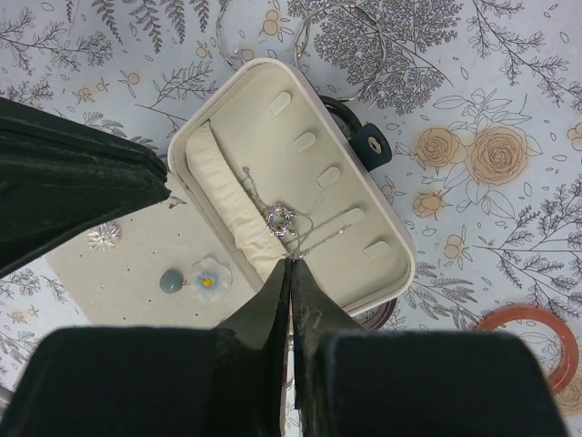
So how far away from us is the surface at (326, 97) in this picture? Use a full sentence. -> The surface at (326, 97) has a depth from the camera of 23.3 centimeters.
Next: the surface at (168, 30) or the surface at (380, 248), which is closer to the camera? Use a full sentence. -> Looking at the surface at (168, 30) and the surface at (380, 248), the camera sits closer to the surface at (380, 248).
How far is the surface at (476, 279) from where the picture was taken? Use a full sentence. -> Seen from the camera, the surface at (476, 279) lies at a depth of 25.5 centimeters.
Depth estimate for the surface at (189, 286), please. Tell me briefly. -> The depth of the surface at (189, 286) is 23.6 centimeters.
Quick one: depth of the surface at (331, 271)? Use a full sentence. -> In camera coordinates, the surface at (331, 271) has a depth of 23.0 centimeters.
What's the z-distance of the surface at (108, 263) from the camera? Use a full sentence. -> In camera coordinates, the surface at (108, 263) has a depth of 23.6 centimeters.
